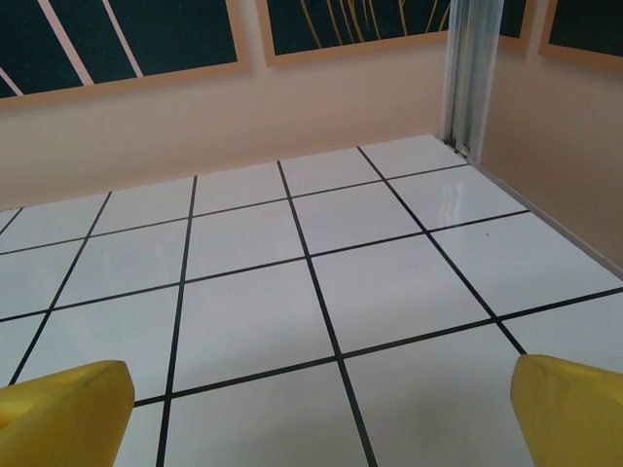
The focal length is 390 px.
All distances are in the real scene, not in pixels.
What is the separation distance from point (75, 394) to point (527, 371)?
3.77 inches

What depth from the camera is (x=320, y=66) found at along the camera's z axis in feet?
1.48

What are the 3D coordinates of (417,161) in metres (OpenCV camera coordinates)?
(0.118, -0.085, 0.429)

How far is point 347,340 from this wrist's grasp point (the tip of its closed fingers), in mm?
147

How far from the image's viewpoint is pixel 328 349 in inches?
9.13

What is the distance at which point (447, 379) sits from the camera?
206 mm

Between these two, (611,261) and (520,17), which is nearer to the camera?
(611,261)

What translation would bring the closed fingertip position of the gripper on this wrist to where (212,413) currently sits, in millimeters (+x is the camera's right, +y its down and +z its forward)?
(-55, 60, 112)

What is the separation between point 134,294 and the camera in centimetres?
29.3

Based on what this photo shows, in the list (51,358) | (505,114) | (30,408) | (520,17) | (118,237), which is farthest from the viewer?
(505,114)

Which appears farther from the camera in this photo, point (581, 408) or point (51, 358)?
point (51, 358)

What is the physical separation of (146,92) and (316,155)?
208mm

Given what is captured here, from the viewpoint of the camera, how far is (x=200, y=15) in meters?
0.40

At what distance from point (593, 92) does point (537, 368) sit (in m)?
0.34

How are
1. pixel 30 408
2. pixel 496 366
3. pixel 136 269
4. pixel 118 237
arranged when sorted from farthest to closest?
pixel 118 237 → pixel 136 269 → pixel 496 366 → pixel 30 408

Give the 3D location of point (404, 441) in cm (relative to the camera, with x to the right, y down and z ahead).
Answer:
(4.5, 9.7, 18.3)

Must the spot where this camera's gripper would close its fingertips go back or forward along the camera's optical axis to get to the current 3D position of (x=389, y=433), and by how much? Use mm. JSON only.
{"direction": "forward", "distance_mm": 93}

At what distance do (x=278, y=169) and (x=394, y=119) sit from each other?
17.4 centimetres

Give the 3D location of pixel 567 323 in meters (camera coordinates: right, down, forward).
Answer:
(0.153, 0.051, 0.227)

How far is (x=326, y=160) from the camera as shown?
0.46 meters

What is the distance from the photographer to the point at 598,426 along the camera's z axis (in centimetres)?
6.6

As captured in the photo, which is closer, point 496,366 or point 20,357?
point 496,366

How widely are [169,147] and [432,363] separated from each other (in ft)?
1.29

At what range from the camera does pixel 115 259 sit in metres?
0.33

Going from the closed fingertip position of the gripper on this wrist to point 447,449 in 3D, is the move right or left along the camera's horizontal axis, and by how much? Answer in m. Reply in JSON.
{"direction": "right", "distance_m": 0.061}

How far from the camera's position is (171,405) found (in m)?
0.21

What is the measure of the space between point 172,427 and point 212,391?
0.03 m
